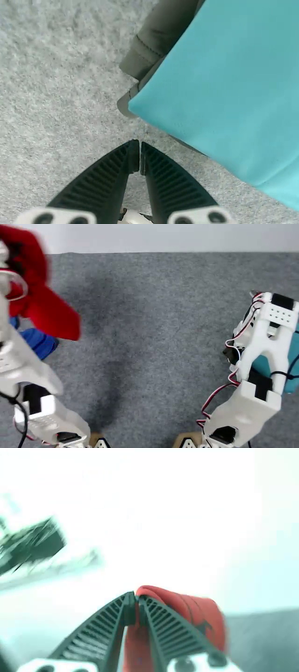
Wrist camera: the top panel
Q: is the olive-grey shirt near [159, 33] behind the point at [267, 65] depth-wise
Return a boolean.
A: True
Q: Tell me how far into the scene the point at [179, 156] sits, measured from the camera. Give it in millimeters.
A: 213 millimeters.
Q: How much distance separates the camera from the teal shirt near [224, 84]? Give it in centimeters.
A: 10.5 centimeters.
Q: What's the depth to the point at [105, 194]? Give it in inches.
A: 3.5 inches.
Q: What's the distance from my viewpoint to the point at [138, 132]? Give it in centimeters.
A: 19.9 centimeters.
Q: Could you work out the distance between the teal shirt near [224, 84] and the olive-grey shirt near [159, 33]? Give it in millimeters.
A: 48 millimeters.
